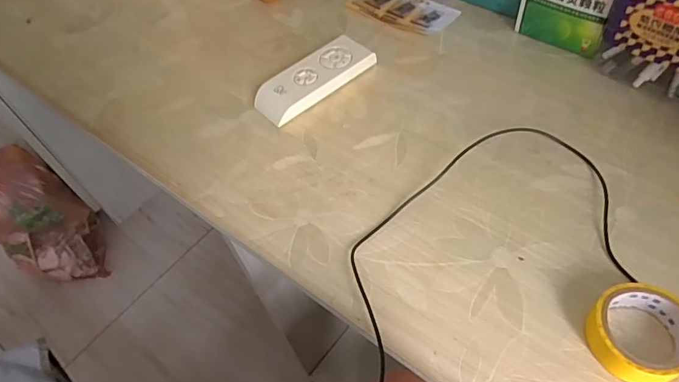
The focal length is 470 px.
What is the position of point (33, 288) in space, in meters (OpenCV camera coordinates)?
(-0.736, 0.234, 1.143)

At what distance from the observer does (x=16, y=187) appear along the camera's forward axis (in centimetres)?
103.5

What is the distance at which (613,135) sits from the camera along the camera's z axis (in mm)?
408

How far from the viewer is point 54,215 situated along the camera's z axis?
1032mm

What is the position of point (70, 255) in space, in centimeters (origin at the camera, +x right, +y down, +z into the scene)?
(-61.9, 14.8, 109.2)

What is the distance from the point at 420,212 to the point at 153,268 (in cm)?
95.9

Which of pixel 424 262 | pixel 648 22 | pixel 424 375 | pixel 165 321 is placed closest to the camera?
pixel 424 375

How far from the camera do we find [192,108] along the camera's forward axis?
0.477 meters

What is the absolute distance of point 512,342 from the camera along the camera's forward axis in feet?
1.024

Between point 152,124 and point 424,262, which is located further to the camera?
point 152,124

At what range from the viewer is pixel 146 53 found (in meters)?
0.540

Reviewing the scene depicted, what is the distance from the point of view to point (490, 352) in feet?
1.015

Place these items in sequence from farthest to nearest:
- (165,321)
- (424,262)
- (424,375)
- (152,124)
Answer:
(165,321) → (152,124) → (424,262) → (424,375)

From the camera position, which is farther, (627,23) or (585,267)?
(627,23)

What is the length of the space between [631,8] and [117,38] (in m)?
0.539

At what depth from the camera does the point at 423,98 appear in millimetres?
458

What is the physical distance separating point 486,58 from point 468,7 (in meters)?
0.095

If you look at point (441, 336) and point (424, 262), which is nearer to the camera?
point (441, 336)

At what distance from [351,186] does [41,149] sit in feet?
3.157

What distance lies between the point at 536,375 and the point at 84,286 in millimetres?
1125

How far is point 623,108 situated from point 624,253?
0.157 meters

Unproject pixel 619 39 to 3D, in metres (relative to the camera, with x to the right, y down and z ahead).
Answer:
(0.253, -0.136, 0.418)

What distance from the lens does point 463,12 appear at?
0.536 meters
